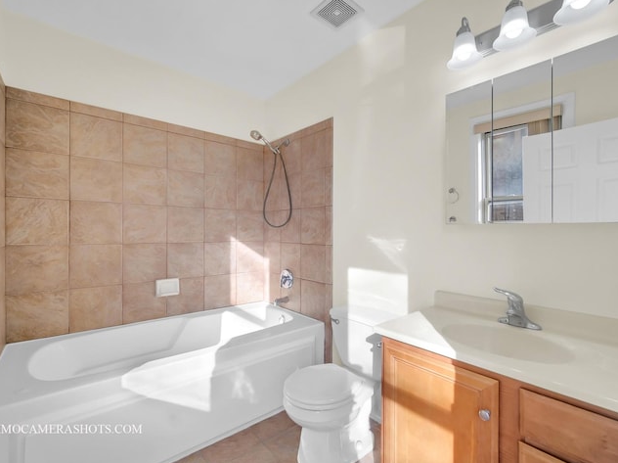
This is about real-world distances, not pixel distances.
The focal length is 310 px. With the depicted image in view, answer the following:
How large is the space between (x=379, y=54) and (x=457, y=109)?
2.26ft

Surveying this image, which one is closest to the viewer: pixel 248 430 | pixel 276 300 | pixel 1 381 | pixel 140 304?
pixel 1 381

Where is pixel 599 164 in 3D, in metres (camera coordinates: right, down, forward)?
(1.07, -0.24, 1.12)

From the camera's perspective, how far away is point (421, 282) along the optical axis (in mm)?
1674

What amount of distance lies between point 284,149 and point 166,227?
1.14 metres

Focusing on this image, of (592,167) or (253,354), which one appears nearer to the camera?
(592,167)

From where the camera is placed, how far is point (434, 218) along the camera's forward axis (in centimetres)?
162

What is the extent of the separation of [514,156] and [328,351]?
5.49 feet

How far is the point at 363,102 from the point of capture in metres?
2.00

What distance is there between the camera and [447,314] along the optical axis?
1.46m

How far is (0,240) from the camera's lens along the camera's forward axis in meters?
1.65

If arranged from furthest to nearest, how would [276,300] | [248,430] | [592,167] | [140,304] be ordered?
[276,300] → [140,304] → [248,430] → [592,167]

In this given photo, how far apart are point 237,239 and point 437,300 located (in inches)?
68.3

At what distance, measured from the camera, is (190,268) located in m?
2.43

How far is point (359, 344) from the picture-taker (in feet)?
5.64

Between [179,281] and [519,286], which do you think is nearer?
[519,286]

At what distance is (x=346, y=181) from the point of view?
211cm

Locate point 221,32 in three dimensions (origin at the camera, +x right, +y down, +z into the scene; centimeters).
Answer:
(-55, -125, 194)

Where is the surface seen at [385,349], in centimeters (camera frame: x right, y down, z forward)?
(31, 48, 124)

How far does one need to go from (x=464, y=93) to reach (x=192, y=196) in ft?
6.48

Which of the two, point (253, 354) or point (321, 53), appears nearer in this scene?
point (253, 354)

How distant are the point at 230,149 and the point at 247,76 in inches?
23.4

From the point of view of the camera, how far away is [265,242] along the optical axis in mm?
2855
